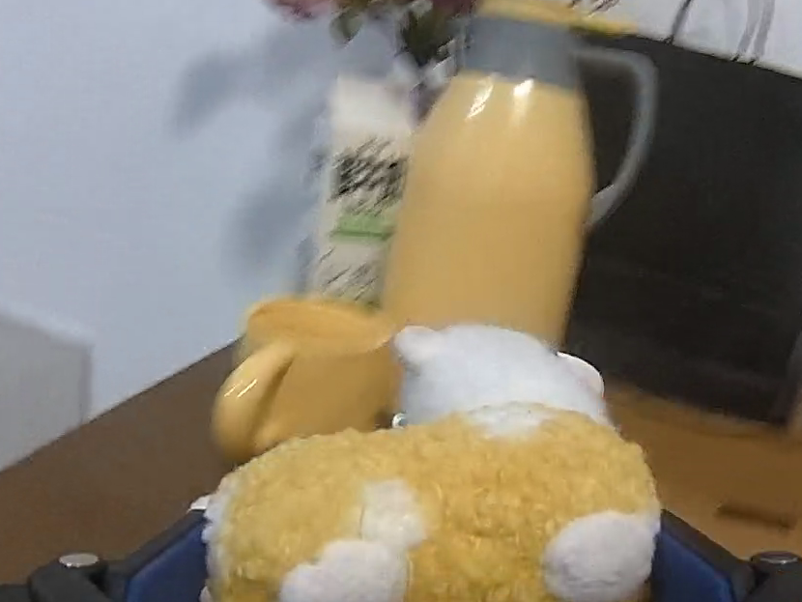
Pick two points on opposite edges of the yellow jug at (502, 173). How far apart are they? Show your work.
True span ≈ 14.1 cm
Opposite edges: (415, 134), (601, 218)
Apparent span = sqrt((601 - 415)^2 + (218 - 134)^2) = 204 px
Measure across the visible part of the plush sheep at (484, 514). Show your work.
True span ≈ 8.4 cm
Opposite edges: (206, 537), (656, 500)
Apparent span = sqrt((656 - 206)^2 + (537 - 500)^2) = 452 px
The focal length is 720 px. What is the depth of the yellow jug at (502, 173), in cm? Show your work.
Distance = focal length * true span / apparent span = 720 * 14.1 / 204 = 49.8 cm
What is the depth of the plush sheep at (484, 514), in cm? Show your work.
Distance = focal length * true span / apparent span = 720 * 8.4 / 452 = 13.4 cm
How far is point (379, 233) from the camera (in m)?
0.603
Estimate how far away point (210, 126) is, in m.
0.805
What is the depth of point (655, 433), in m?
0.466
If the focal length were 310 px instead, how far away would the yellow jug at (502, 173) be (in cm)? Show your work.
Distance = focal length * true span / apparent span = 310 * 14.1 / 204 = 21.4 cm
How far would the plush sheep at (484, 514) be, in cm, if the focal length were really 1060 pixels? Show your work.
Distance = focal length * true span / apparent span = 1060 * 8.4 / 452 = 19.7 cm
